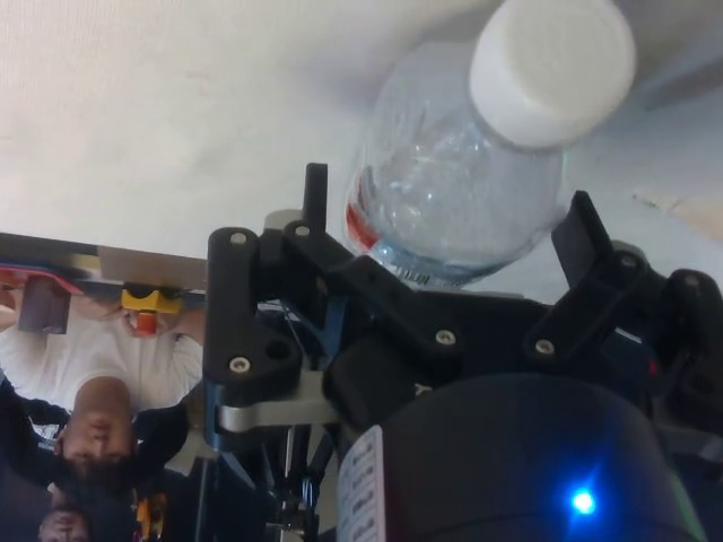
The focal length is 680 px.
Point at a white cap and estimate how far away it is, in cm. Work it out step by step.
Location: (551, 68)
Endpoints: (469, 74), (635, 74)
Apparent size = 635 - 469 = 166 px
Physical size ~ 3.5 cm
Depth = focal length * physical size / apparent size = 680 * 3.5 / 166 = 14.3 cm
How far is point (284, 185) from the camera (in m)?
0.377
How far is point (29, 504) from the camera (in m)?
2.626
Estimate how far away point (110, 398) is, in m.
1.791
